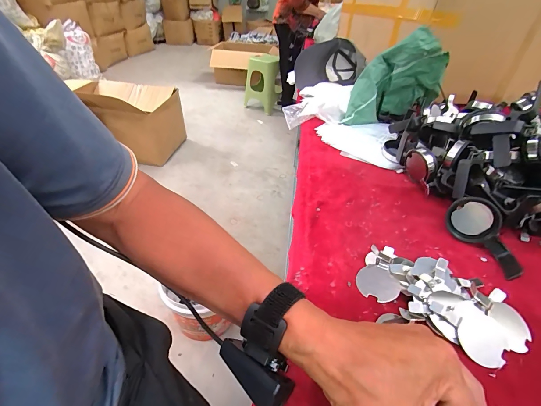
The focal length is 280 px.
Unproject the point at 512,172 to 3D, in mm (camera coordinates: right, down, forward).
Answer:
(403, -51, 470)

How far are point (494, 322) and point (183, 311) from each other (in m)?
0.743

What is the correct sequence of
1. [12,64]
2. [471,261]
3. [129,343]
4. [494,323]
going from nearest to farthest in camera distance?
[12,64] → [494,323] → [129,343] → [471,261]

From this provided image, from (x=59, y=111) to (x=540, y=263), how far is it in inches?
24.49

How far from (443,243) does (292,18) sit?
6.653ft

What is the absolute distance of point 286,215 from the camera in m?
1.525

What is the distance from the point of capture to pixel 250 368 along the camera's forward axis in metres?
0.238

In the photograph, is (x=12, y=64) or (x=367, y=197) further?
(x=367, y=197)

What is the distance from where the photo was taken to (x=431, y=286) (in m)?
0.354

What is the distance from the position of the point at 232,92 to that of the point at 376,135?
2.248m

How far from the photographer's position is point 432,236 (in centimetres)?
45.5

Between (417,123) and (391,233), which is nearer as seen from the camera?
(391,233)

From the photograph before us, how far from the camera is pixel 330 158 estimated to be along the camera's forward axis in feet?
2.041

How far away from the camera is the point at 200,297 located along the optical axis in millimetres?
254

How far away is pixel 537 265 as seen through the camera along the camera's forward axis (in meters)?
0.416

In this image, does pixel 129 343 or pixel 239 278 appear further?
pixel 129 343

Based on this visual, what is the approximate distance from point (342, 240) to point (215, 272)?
0.246 m

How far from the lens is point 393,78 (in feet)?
2.312

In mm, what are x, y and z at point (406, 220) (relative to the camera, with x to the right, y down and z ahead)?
(231, 29, 479)

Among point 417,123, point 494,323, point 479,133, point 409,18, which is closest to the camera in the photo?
point 494,323

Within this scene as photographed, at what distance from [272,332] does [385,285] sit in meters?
0.210

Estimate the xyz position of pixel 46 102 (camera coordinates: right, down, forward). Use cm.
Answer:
(-16.6, -7.4, 20.9)

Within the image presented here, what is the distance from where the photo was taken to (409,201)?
51.3 centimetres
